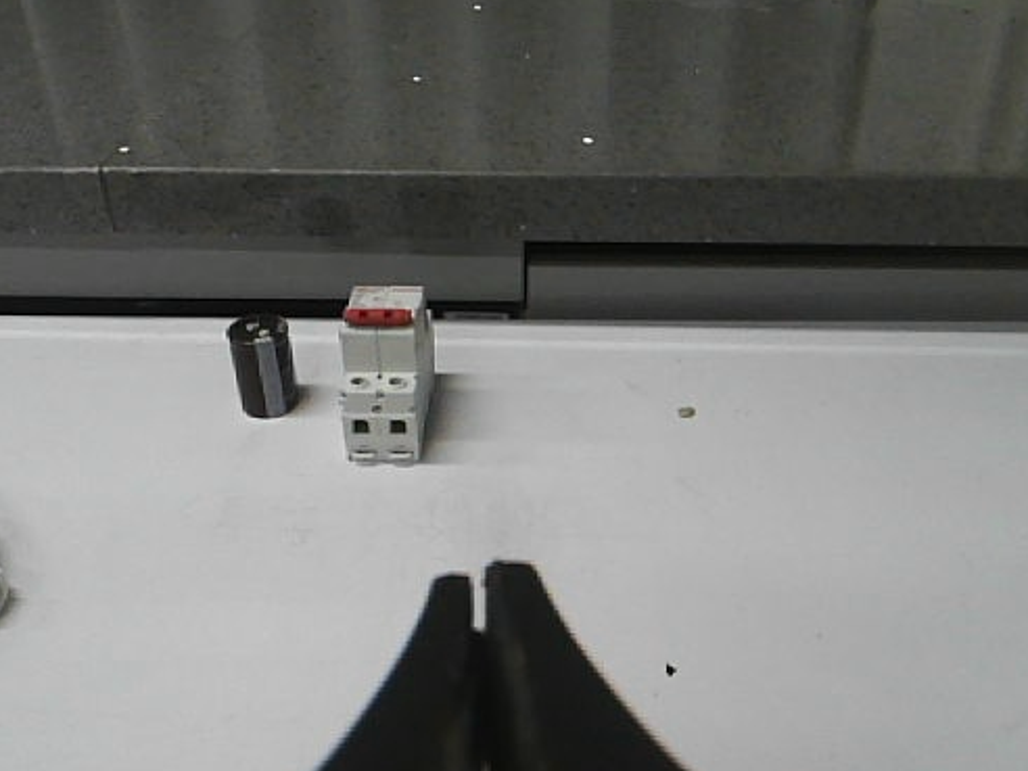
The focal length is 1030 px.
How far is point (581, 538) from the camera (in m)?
0.440
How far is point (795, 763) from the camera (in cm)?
34.6
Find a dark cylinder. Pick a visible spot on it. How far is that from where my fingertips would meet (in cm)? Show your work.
Where the fingertips would meet: pixel (500, 650), depth ≈ 11.7 cm
Dark cylinder: pixel (260, 339), depth ≈ 50.1 cm
Forward = object depth − fingertip depth = 50.1 − 11.7 = 38.4 cm
Right of the fingertips ≈ -10.7 cm
Down from the fingertips ≈ -4.6 cm
Distance = √(forward² + right² + down²) = √(38.4² + (-10.7)² + (-4.6)²) = 40.1 cm
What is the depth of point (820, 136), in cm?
56.3
